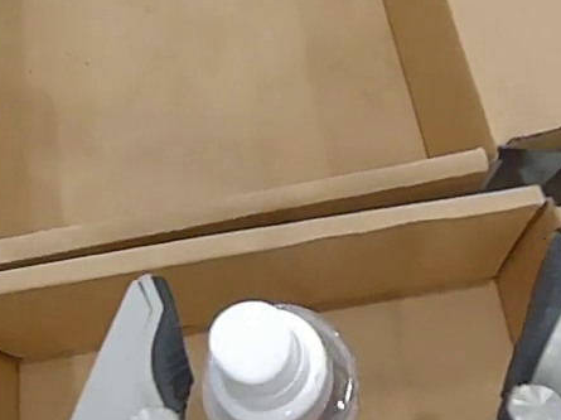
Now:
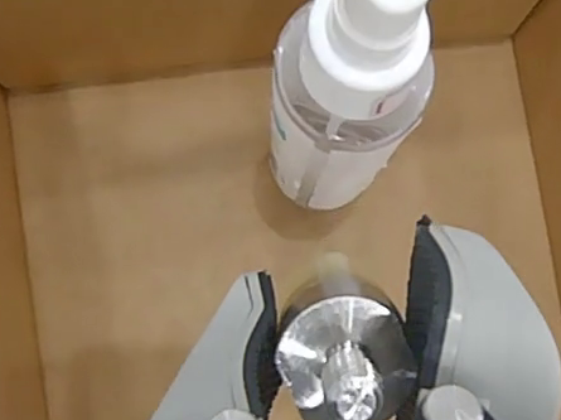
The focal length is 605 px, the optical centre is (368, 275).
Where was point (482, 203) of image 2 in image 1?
out of view
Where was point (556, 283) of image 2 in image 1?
out of view
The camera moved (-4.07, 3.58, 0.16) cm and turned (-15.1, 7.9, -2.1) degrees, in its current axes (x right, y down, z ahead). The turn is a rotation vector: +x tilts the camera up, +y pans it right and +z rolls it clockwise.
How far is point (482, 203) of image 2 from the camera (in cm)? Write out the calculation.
In image 1: out of view, so can't triangulate
Depth: about 24.8 cm
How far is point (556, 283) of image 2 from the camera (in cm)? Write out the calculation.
In image 1: out of view, so can't triangulate
Depth: about 25.0 cm
